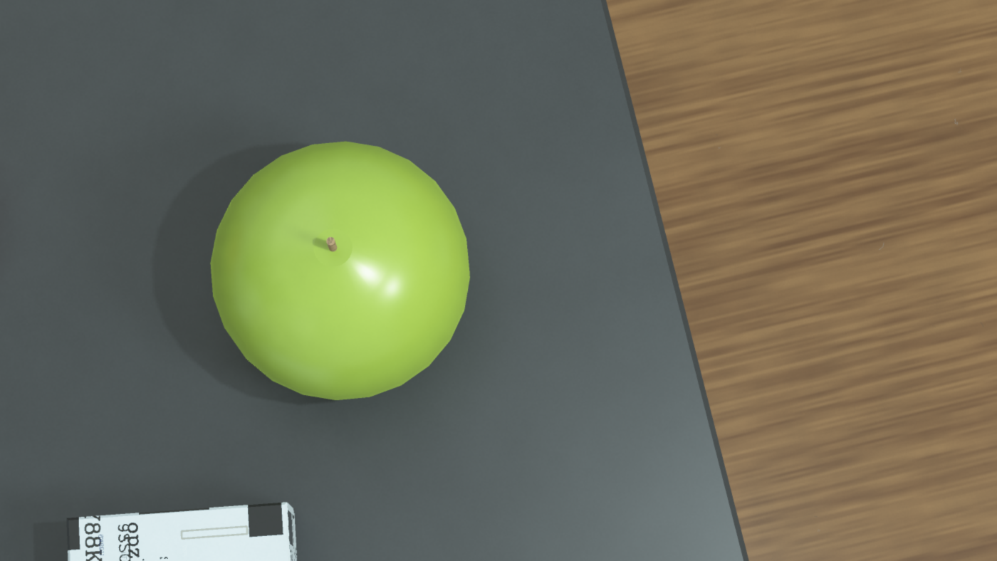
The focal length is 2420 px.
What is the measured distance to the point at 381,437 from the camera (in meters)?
0.79

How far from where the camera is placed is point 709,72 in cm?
166.0

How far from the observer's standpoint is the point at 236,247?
735 millimetres

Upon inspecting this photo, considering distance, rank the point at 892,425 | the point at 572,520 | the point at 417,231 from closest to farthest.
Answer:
the point at 417,231 < the point at 572,520 < the point at 892,425

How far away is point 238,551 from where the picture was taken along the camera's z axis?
75.5 centimetres

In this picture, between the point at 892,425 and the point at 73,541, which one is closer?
the point at 73,541

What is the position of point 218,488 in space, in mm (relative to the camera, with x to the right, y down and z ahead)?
(-91, 68, 786)

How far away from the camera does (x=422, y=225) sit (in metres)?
0.73

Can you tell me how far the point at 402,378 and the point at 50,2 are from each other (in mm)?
185

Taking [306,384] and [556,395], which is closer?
[306,384]

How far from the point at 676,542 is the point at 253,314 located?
160 mm

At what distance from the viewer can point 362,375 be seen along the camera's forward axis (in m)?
0.74

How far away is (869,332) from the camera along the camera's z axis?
64.11 inches

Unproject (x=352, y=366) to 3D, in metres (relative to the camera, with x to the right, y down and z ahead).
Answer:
(-0.044, 0.026, 0.734)

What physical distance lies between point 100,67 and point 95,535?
161 mm

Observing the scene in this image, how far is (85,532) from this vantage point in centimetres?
75.6

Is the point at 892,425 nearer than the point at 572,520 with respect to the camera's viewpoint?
No

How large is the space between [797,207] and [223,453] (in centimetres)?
91.0

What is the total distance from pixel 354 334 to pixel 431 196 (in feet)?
0.17

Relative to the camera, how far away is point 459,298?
29.47 inches

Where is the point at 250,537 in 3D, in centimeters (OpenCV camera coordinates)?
(-7.7, 8.0, 75.6)

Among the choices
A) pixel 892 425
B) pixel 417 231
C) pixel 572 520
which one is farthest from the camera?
pixel 892 425

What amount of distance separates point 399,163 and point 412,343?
0.185 feet
